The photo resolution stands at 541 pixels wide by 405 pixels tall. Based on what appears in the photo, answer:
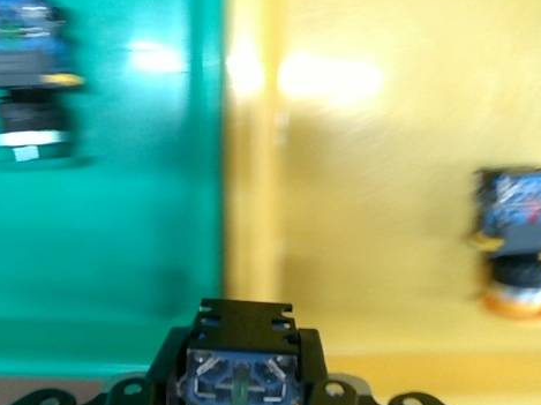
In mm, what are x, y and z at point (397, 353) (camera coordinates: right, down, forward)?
(73, 87, 258)

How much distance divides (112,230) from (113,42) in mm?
97

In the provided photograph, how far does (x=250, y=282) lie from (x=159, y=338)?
0.216 feet

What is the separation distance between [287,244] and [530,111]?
5.73 inches

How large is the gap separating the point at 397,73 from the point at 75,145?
169 mm

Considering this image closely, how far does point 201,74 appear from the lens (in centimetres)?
21.5

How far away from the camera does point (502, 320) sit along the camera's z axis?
257 millimetres

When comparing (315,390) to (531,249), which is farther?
(531,249)

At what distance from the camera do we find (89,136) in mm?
229

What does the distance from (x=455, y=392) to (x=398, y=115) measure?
6.03 inches

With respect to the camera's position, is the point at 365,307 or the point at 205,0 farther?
the point at 365,307

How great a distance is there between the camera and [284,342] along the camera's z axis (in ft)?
0.451

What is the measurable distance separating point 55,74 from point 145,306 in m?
0.128

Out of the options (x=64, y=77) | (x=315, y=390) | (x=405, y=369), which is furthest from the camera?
(x=405, y=369)

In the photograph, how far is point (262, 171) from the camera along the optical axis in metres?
0.213

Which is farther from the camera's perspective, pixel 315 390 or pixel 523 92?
pixel 523 92

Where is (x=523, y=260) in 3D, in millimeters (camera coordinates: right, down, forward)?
(128, 29, 224)

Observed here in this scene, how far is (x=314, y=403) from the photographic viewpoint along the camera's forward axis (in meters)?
0.112

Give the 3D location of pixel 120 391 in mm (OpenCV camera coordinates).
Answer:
(-39, 49, 117)

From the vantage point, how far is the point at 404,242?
244 millimetres

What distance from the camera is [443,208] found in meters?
0.241

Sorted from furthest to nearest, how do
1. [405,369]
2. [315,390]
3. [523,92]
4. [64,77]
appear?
[405,369] → [523,92] → [64,77] → [315,390]

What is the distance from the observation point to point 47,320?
9.78 inches
